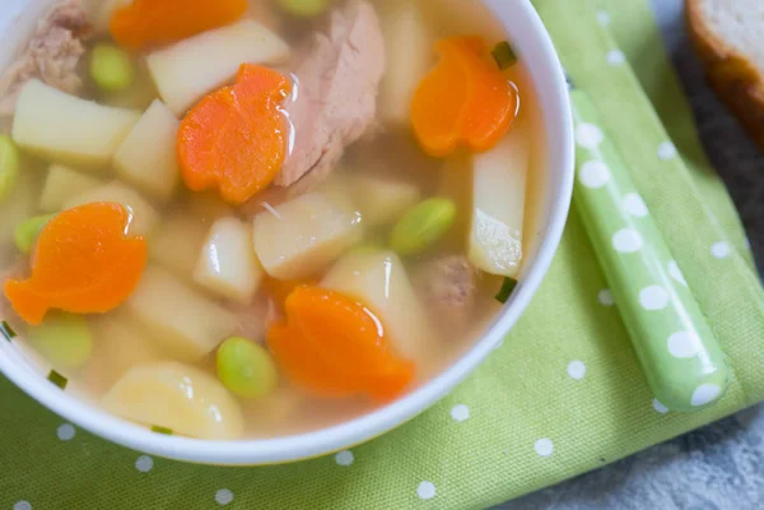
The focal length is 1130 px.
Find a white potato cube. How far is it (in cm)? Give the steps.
Position in the image: (499, 204)
Opposite edges: (492, 273), (512, 126)
Apparent span = √((512 - 492)² + (273 - 126)²) = 148 px
True span ≈ 3.0 cm
Distance from the camera = focal length × true span / apparent span = 1130 × 3.0 / 148 = 22.9 cm
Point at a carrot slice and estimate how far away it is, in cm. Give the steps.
Position in the image: (336, 347)
Opposite edges: (287, 319), (406, 385)
Apparent span = √((406 - 287)² + (385 - 319)²) = 136 px
True span ≈ 2.6 cm
Distance from the camera = focal length × true span / apparent span = 1130 × 2.6 / 136 = 21.6 cm
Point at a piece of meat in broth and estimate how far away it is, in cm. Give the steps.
Position in the image: (448, 290)
Opposite edges: (439, 255), (460, 332)
Apparent span = √((460 - 439)² + (332 - 255)²) = 80 px
True span ≈ 1.6 cm
Distance from the camera = focal length × true span / apparent span = 1130 × 1.6 / 80 = 22.6 cm
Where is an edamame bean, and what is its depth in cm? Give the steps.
Position in the image: (423, 226)
Opposite edges: (392, 247), (453, 203)
Apparent span = √((453 - 392)² + (247 - 203)²) = 75 px
True span ≈ 1.5 cm
Distance from the camera = focal length × true span / apparent span = 1130 × 1.5 / 75 = 22.6 cm
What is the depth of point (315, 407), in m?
0.22
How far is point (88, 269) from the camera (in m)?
0.22
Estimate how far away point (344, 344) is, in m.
0.22
